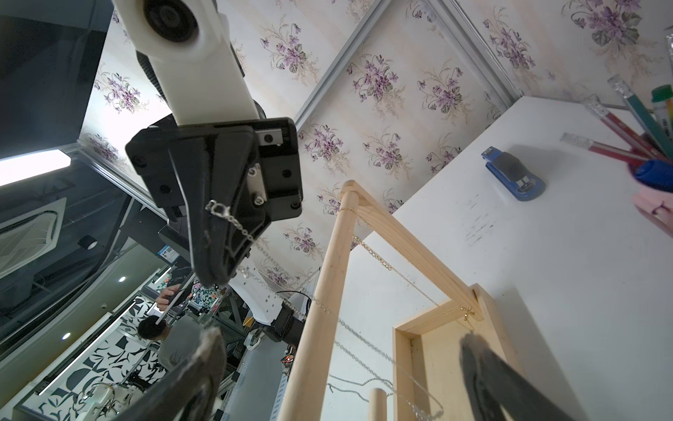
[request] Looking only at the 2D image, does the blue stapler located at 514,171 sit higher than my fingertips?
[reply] Yes
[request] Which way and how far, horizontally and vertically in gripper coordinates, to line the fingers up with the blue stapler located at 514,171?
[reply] Right: 10.6 inches, down: 1.1 inches
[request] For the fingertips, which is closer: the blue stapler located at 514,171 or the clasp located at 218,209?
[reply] The clasp
